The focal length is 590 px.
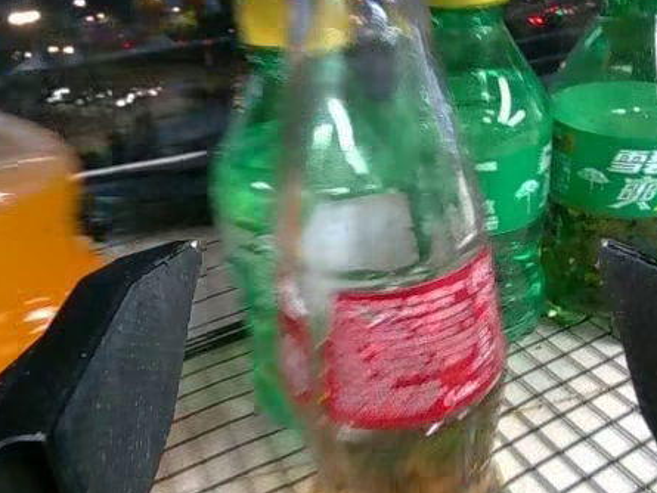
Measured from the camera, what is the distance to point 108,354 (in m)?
0.07

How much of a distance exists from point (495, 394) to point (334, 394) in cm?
4.0

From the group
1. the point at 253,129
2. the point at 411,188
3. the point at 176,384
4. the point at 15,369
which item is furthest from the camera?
the point at 253,129

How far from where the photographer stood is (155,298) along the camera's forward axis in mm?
83

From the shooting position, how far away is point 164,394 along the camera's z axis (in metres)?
0.09

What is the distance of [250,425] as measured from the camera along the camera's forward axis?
0.23 m

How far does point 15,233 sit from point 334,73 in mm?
98

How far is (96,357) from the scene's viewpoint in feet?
0.22

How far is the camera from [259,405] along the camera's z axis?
23.4cm

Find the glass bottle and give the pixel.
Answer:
(394, 321)

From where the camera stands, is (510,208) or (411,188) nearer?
(411,188)

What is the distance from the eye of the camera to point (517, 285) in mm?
223

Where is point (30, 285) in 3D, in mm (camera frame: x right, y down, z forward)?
(-79, 10, 157)

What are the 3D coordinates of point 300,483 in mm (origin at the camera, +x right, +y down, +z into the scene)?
(-10, 82, 205)

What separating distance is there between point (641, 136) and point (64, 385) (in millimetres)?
204

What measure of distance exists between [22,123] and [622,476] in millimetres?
218

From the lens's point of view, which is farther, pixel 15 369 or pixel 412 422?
pixel 412 422

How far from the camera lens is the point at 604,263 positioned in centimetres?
9.8
